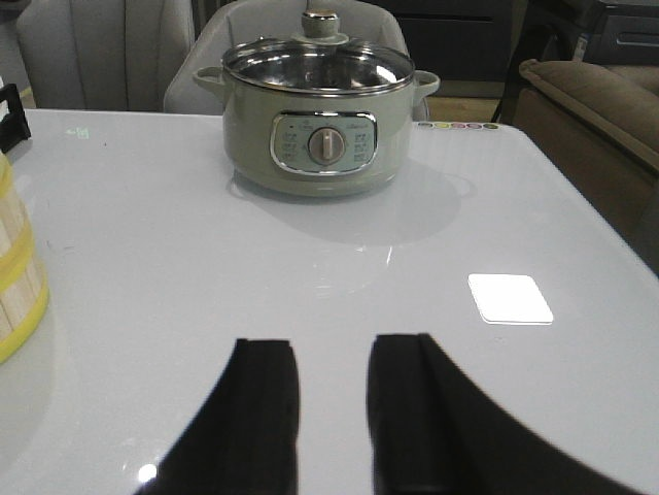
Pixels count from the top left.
the spot at column 90, row 430 range from camera = 349 millimetres.
the spot at column 133, row 417 ↔ the spot at column 357, row 168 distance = 348 millimetres.
lens-to-spot at column 628, row 202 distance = 1149 millimetres.
viewer distance to the spot at column 36, row 21 = 1305 millimetres.
the spot at column 357, row 168 range from camera = 582 millimetres.
depth order the spot at column 32, row 128 vs the spot at column 133, row 417 - farther = The spot at column 32, row 128.
d(the spot at column 36, row 21, the spot at column 476, row 164) = 1195 millimetres.
